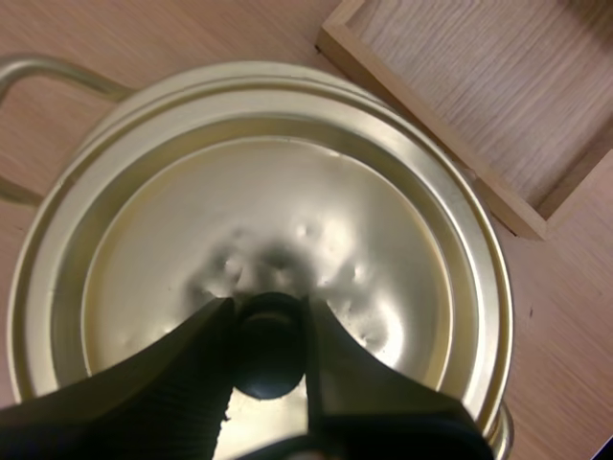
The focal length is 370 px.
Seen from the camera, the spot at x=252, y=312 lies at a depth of 125 mm.
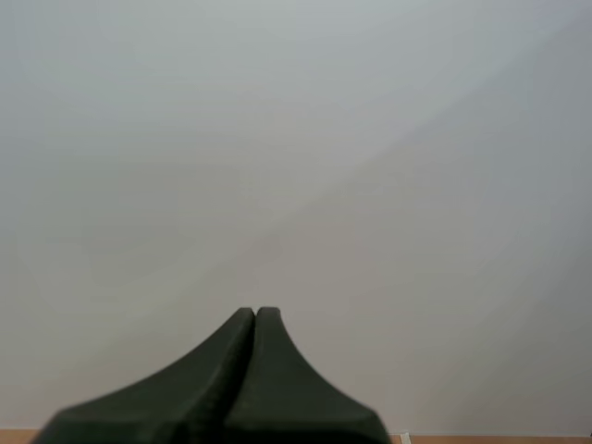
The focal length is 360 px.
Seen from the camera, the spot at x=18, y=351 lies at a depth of 438 mm.
